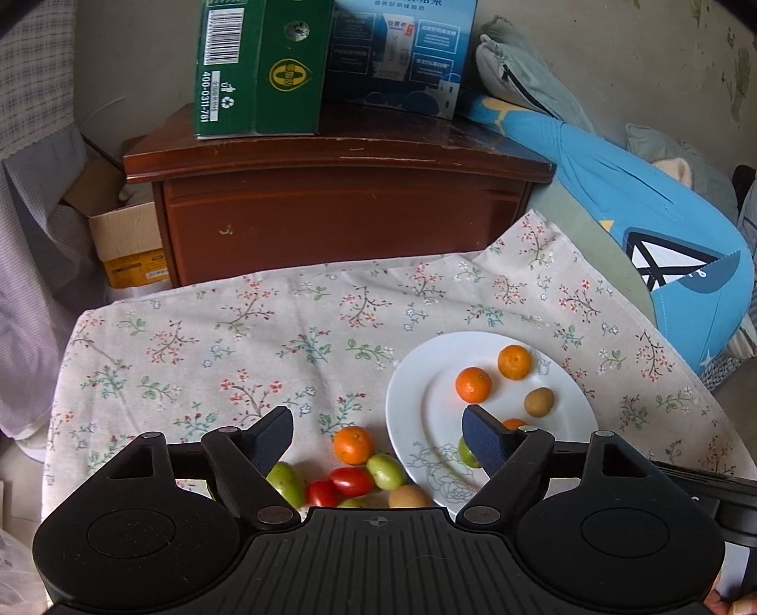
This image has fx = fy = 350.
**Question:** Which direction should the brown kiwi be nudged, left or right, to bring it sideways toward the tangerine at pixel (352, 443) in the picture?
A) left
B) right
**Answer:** A

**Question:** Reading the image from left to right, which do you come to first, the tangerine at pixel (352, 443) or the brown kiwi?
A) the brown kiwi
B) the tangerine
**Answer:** B

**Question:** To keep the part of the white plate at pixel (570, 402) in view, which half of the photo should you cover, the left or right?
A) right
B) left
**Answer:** B

